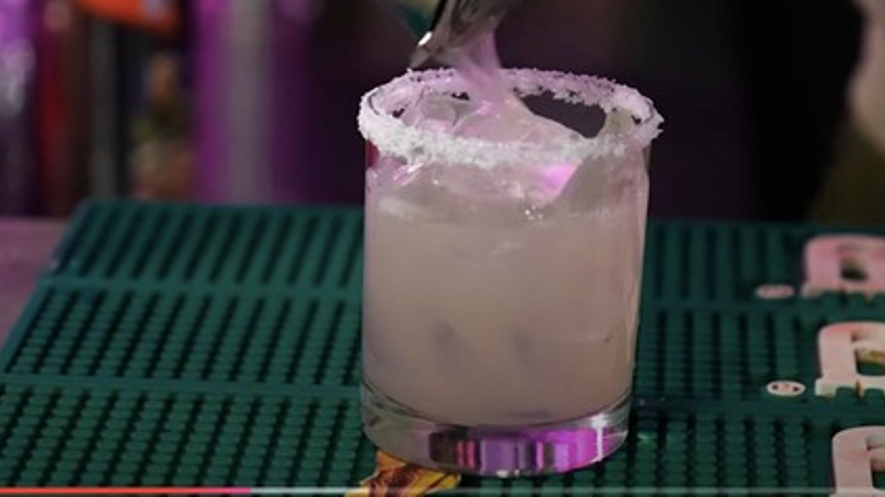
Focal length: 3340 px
range to the salt rim at <493, 151> = 92 centimeters
depth gap the spot at <877, 259> vs the spot at <587, 297> = 20 centimeters
the spot at <614, 314> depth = 96 centimeters
the spot at <416, 103> depth from viewpoint = 99 centimeters
d(the spot at <614, 314>, the salt rim at <493, 151>) = 7 centimeters
